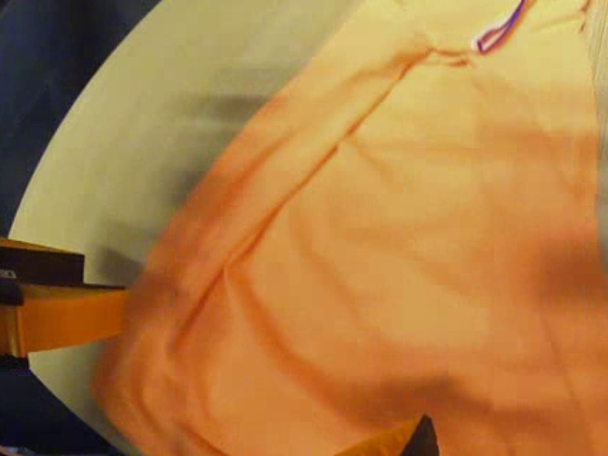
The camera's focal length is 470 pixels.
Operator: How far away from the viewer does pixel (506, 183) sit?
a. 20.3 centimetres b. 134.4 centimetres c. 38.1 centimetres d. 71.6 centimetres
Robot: a
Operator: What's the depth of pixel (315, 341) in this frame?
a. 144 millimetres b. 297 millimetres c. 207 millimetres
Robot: c
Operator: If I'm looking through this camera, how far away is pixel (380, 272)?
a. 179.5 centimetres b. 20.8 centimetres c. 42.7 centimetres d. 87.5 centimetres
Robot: b
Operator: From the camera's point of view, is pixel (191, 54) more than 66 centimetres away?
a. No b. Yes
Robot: a
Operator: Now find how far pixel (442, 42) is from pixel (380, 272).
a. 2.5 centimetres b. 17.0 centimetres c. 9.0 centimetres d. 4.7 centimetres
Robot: b
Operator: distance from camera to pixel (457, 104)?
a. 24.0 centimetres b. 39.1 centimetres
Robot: a
